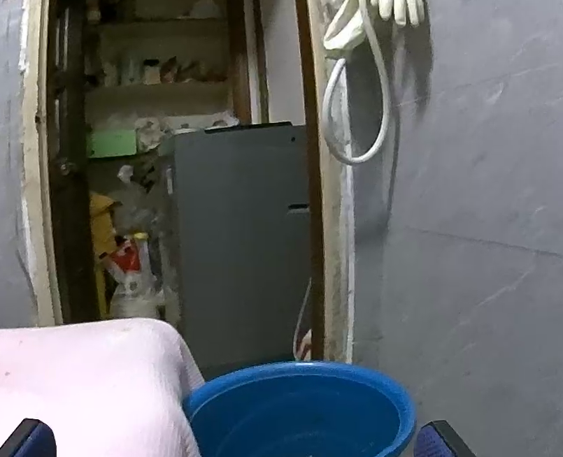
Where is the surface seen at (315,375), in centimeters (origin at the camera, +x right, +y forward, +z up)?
(4.8, 55.3, -19.5)

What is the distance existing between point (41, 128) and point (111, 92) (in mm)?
1318

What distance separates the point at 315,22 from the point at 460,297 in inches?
29.61

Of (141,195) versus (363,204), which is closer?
(363,204)

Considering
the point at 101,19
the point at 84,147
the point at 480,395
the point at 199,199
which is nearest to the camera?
the point at 480,395

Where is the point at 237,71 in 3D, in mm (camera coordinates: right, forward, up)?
(-211, 2164, 836)

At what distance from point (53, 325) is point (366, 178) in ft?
2.711

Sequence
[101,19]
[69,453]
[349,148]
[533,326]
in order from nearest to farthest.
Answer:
1. [69,453]
2. [533,326]
3. [349,148]
4. [101,19]

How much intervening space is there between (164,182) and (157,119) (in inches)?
31.46

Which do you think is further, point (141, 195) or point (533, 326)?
point (141, 195)

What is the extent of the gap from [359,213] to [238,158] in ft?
1.532

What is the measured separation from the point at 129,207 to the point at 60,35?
0.855 metres

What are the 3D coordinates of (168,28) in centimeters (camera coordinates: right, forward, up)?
(-57.4, 211.4, 111.5)

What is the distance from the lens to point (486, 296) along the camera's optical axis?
2.375 ft

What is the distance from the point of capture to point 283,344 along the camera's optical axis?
142.7 cm

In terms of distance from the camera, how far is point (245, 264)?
4.466ft

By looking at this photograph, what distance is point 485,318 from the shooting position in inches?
28.55

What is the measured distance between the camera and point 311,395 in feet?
1.817

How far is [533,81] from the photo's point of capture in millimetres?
580

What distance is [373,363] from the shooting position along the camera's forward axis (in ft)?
3.602

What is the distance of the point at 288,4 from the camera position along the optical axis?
65.11 inches

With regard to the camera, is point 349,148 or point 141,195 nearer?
point 349,148

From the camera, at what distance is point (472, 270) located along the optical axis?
2.505 feet
